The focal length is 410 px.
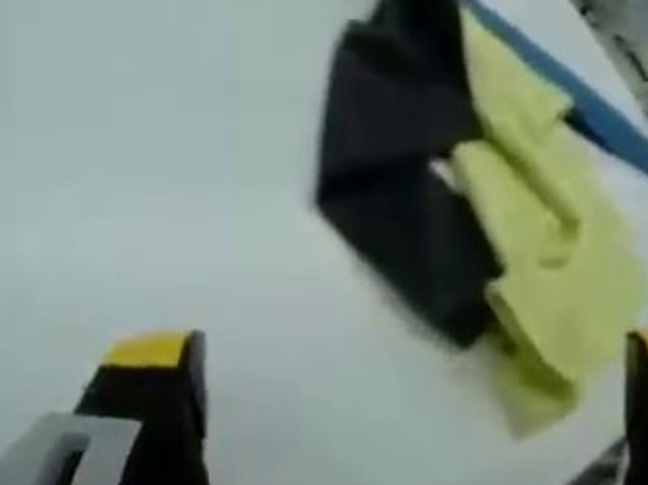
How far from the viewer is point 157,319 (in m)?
0.157

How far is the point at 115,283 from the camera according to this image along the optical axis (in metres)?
0.154

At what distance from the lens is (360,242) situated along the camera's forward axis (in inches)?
8.12

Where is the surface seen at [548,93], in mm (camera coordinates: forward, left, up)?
(332, -213, 139)

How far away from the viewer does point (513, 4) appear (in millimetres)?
449

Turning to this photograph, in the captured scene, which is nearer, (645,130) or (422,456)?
(422,456)

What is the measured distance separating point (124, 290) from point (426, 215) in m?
0.158

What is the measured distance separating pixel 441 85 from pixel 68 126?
0.250m

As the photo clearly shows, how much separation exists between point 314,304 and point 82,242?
0.350 ft

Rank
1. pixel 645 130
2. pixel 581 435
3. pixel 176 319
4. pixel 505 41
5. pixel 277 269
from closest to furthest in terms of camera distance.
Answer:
pixel 176 319 < pixel 277 269 < pixel 581 435 < pixel 505 41 < pixel 645 130

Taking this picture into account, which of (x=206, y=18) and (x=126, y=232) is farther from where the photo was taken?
(x=206, y=18)

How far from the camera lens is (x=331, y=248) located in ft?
0.659

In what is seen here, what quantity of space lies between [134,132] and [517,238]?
0.753ft

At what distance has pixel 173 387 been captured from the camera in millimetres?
87

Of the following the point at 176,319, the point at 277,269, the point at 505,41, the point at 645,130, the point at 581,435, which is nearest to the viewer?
the point at 176,319

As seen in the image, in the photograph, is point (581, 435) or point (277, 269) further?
point (581, 435)

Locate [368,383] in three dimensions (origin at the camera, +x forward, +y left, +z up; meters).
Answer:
(0.181, -0.018, -0.065)

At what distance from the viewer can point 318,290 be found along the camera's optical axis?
0.190 metres

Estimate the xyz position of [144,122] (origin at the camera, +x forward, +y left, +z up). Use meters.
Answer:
(0.185, 0.092, 0.054)

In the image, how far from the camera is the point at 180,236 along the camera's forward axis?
0.570 ft

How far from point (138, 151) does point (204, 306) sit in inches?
3.05

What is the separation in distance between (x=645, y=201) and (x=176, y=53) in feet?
1.641

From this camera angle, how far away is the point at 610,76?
51.6 cm
